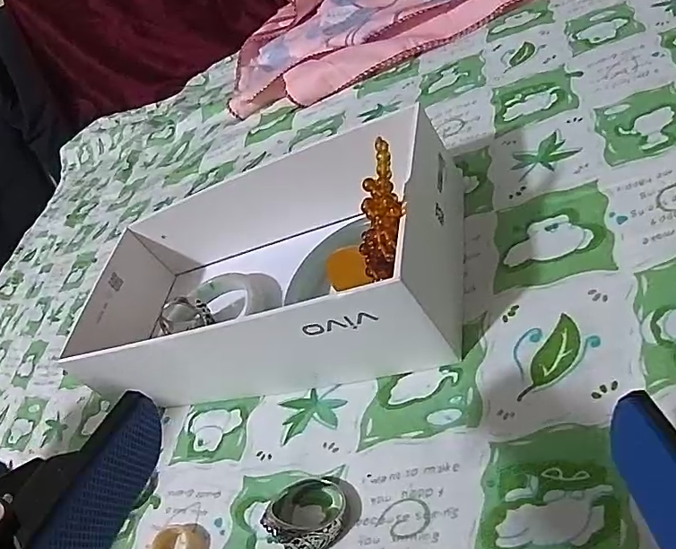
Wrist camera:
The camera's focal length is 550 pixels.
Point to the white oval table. I can't tell, because I don't see any white oval table.
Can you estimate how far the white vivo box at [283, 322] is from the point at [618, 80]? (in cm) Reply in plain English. Estimated: 18.5 cm.
